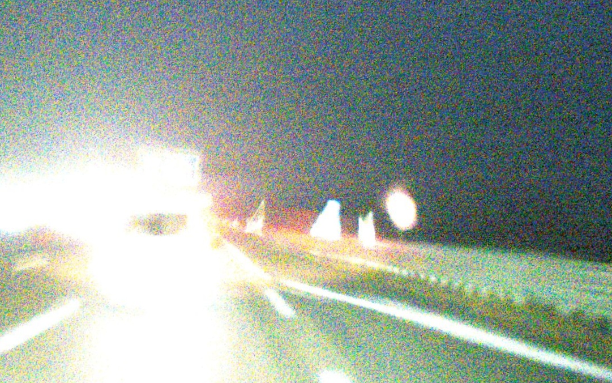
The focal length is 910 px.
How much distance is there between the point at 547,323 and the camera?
46.6 feet

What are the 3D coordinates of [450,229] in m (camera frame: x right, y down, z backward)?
(4.86, 1.22, -31.26)

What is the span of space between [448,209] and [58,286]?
1993 cm

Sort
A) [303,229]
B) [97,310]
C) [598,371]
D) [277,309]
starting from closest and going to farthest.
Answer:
[598,371]
[97,310]
[277,309]
[303,229]

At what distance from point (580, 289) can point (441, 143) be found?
17002 millimetres

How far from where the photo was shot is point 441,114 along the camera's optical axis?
3111cm

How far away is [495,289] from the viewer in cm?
1910

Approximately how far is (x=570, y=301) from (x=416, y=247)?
16700 millimetres

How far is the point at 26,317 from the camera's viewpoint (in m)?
13.9

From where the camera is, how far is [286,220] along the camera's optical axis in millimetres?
46549

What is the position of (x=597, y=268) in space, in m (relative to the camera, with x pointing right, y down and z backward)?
(4.32, 1.09, -13.90)

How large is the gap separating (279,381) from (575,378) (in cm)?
320

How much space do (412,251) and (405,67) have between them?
591 centimetres

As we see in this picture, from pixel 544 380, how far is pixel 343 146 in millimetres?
22277

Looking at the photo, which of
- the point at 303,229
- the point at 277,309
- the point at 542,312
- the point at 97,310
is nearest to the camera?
the point at 97,310

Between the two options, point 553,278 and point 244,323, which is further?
point 553,278

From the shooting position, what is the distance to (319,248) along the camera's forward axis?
1828 inches

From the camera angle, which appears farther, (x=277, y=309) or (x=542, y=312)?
(x=277, y=309)

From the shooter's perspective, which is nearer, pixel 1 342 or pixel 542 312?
pixel 1 342

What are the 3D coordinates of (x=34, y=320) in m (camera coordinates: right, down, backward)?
(-3.80, 1.73, -12.56)

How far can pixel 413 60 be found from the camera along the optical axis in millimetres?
30984

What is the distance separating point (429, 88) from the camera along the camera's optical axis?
102 ft

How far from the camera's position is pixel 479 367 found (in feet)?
32.9
